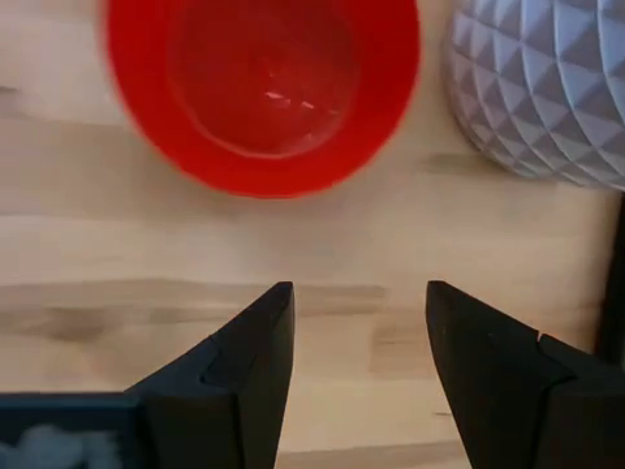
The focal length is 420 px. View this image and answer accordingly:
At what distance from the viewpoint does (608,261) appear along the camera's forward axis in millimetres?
249

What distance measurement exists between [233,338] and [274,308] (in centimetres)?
1.5

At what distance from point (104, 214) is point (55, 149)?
0.036 metres

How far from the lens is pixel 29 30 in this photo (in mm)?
190

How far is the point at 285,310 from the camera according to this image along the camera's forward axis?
89mm

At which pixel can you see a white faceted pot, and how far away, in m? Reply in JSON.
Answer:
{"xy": [586, 90], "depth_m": 0.130}

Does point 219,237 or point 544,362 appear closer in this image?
point 544,362

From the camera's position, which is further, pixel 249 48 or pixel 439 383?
pixel 439 383

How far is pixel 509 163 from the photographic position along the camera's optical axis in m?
0.210

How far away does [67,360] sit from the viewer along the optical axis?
0.219 m

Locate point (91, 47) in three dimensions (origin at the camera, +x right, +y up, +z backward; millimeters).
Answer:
(-100, 85, -194)

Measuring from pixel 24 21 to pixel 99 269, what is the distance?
11.5 centimetres

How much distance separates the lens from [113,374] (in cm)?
22.4

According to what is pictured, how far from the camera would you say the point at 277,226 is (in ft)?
0.722

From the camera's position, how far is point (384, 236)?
0.229 metres

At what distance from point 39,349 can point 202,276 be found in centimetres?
8.8

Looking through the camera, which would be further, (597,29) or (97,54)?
(97,54)

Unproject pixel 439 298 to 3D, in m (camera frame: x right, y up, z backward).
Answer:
(0.030, -0.015, -0.097)
